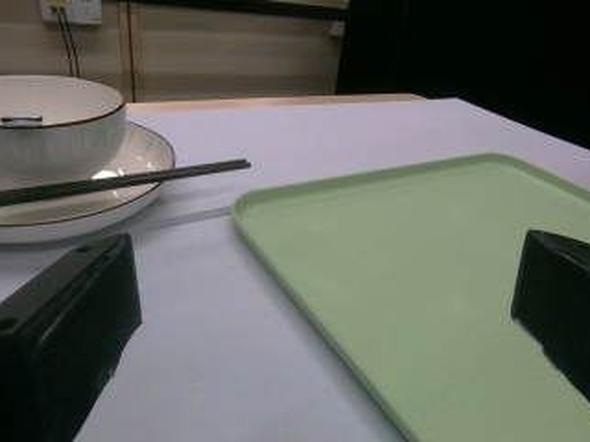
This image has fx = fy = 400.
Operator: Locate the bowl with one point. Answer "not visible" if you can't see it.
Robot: <24, 124>
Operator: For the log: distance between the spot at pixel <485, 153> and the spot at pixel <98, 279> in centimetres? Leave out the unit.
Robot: 48.8
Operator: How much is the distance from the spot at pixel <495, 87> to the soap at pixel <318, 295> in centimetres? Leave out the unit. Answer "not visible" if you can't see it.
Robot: not visible
